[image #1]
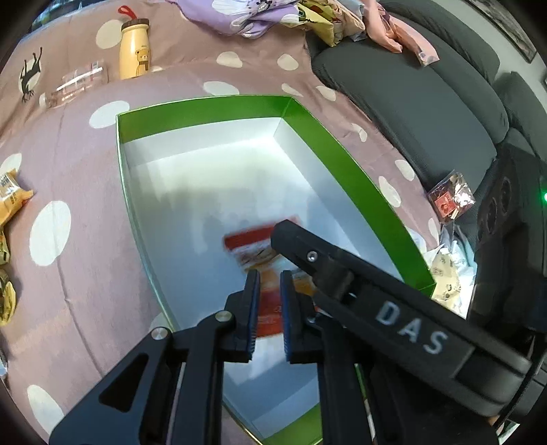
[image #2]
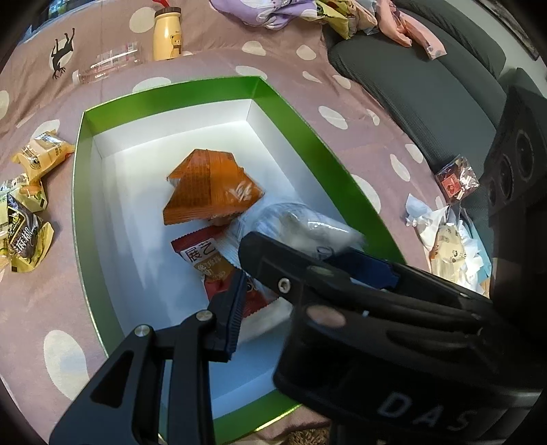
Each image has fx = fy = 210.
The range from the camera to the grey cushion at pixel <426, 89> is four hundred sixteen millimetres.
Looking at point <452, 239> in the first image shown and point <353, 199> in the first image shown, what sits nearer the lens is point <353, 199> in the first image shown.
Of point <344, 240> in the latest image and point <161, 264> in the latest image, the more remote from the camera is point <161, 264> in the latest image.
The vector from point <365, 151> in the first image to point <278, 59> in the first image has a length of three hundred eighty-one millimetres.
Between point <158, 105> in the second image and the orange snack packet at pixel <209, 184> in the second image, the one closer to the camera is the orange snack packet at pixel <209, 184> in the second image.
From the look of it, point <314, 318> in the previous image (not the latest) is seventy-four millimetres from the camera.
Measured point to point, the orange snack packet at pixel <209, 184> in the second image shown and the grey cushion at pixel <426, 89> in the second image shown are seven hundred five millimetres apart.
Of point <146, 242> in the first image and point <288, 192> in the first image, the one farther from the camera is point <288, 192> in the first image.
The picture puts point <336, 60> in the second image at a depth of five hundred thirty-four millimetres.
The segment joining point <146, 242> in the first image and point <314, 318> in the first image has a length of one hundred fifty millimetres.
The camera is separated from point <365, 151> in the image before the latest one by four hundred one millimetres.
